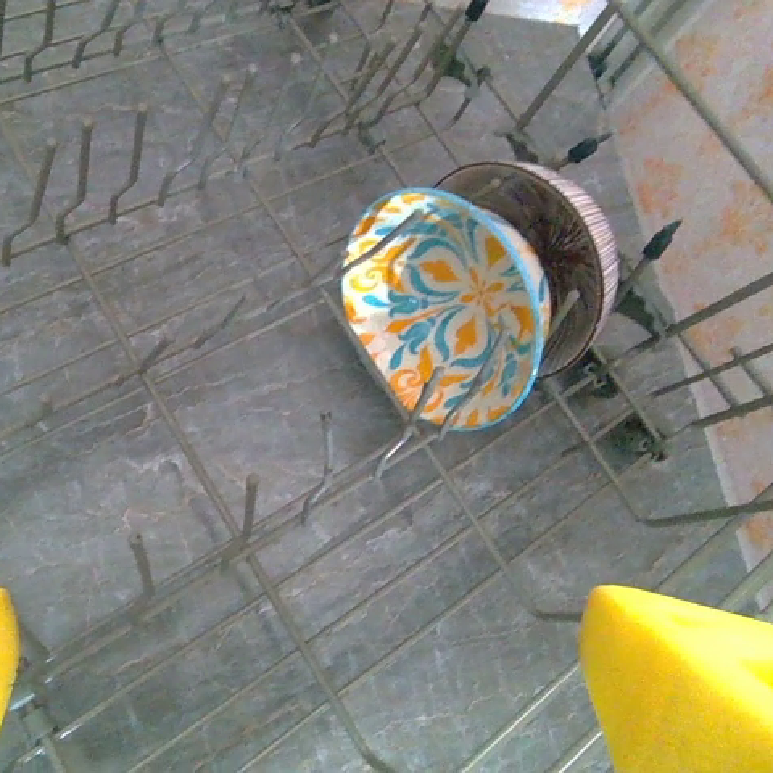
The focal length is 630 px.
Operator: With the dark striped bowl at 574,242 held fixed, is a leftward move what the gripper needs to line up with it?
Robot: no
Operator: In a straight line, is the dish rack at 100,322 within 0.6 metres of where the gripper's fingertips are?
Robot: yes
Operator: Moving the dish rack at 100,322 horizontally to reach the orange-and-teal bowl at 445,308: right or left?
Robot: right
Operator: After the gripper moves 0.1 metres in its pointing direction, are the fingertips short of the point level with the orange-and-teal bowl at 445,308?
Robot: yes
